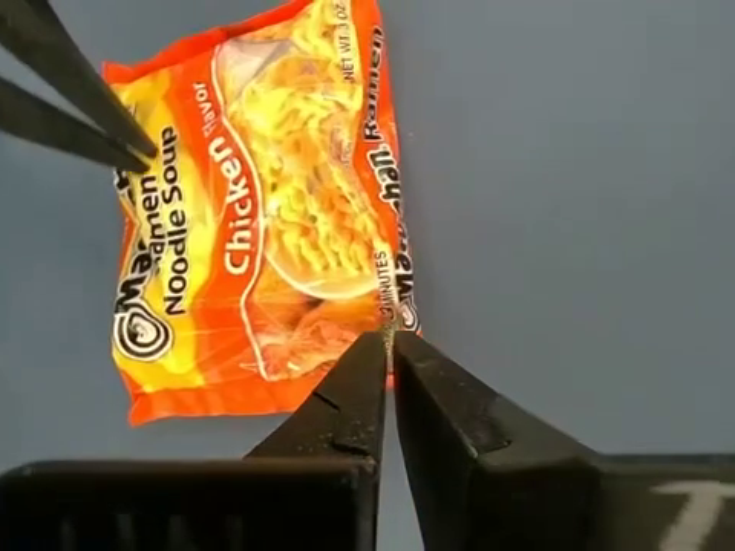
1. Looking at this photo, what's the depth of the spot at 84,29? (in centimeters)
Roughly 23.7 cm from the viewpoint.
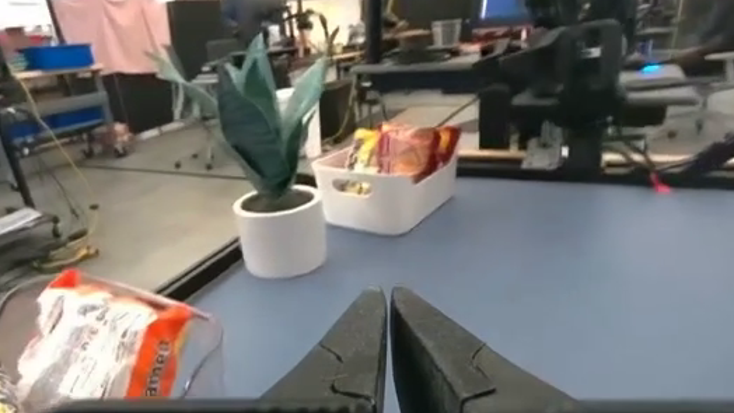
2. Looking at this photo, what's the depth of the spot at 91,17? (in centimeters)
Roughly 423.6 cm from the viewpoint.
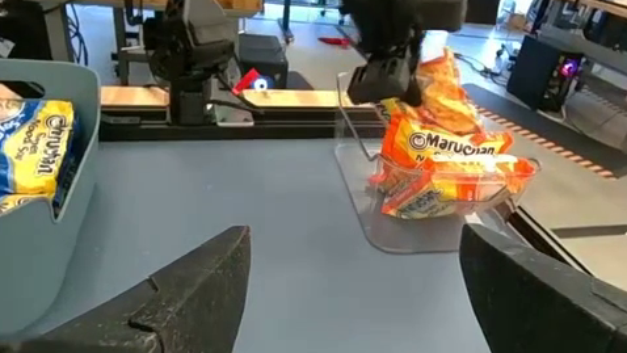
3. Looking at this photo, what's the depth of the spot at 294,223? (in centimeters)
Roughly 45.7 cm from the viewpoint.
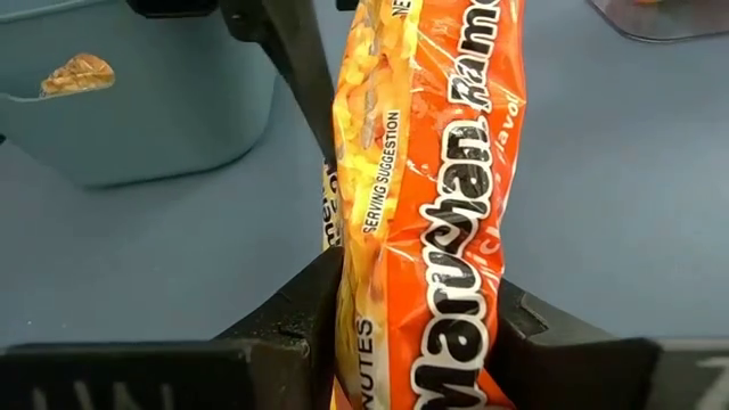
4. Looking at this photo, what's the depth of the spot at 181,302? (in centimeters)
Roughly 19.0 cm from the viewpoint.
